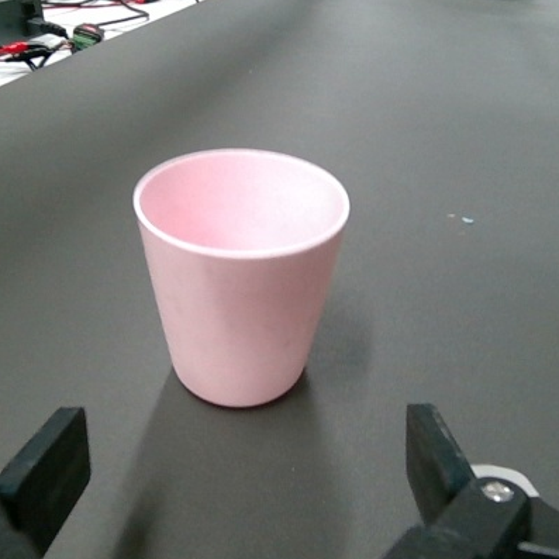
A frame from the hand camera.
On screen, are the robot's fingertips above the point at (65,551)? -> Yes.
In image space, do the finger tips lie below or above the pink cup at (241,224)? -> The finger tips appear below the pink cup at (241,224) in the photo.
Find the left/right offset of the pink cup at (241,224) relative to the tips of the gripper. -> Just about 0.8 cm left.
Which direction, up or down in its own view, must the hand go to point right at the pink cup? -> That's a move up.
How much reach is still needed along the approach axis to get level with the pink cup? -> Around 7.1 cm to go.
